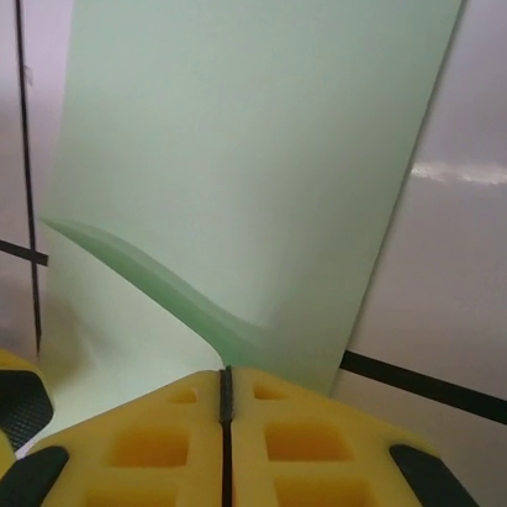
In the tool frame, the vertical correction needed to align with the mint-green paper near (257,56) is 0.058 metres up.
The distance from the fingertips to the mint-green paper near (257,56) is 0.065 metres.
